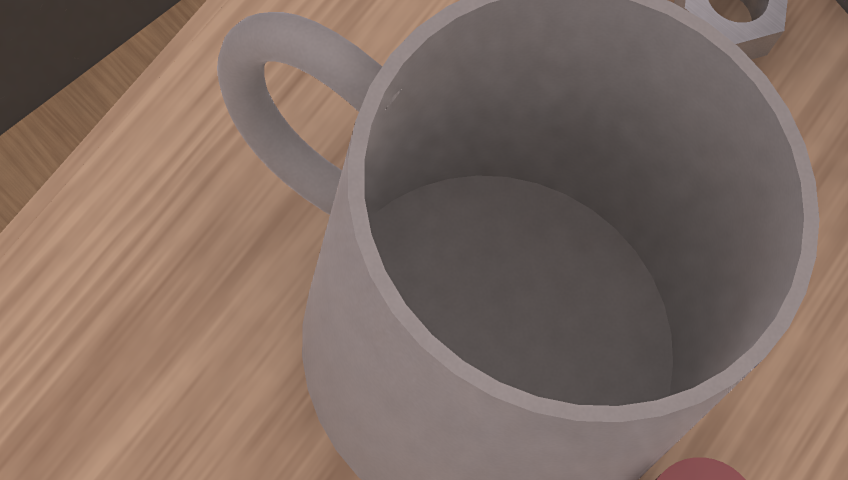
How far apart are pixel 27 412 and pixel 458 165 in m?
0.114

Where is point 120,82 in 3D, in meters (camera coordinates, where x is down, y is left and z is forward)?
(-0.145, 0.280, 1.712)

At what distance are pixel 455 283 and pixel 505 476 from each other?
0.075 meters

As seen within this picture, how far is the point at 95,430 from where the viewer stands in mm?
411

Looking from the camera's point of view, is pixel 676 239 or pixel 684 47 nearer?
pixel 684 47

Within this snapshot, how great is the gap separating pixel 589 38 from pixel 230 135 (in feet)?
0.341

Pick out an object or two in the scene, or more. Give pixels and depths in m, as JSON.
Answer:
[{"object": "mug", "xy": [535, 233], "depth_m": 0.440}]

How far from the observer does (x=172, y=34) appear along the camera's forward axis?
5.702 ft

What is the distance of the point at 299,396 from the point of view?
0.421 m

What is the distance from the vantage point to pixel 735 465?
0.431 metres

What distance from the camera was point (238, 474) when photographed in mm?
412

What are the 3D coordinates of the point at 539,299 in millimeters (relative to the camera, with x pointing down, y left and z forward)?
(14, -27, 434)

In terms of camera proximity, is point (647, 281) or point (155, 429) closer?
point (155, 429)

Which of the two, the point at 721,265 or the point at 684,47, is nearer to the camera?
the point at 684,47

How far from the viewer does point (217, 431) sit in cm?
41.5

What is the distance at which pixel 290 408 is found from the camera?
0.420 metres

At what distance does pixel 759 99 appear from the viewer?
0.360 meters

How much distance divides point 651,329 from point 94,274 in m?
0.130
